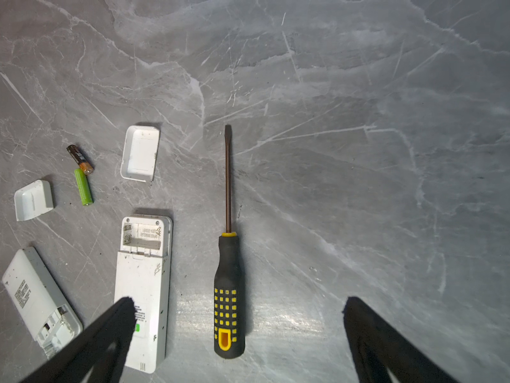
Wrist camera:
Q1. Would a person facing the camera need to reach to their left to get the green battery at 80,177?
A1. no

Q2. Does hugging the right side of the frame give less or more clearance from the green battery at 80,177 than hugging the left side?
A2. more

